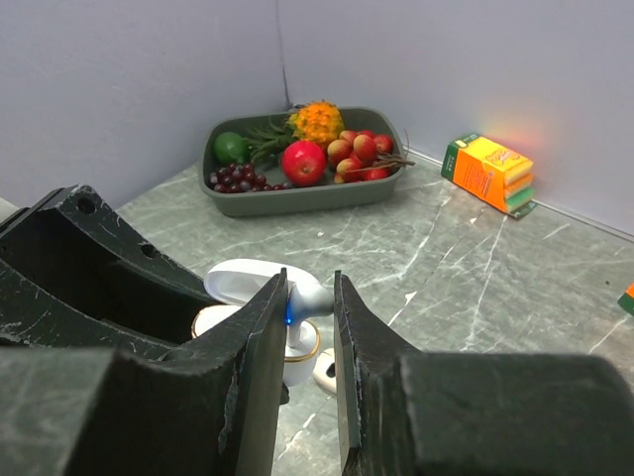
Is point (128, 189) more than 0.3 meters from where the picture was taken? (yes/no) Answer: Yes
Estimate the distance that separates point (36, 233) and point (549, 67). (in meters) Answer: 0.656 meters
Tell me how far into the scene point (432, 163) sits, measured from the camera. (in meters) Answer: 0.758 meters
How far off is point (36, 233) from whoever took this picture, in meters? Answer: 0.155 meters
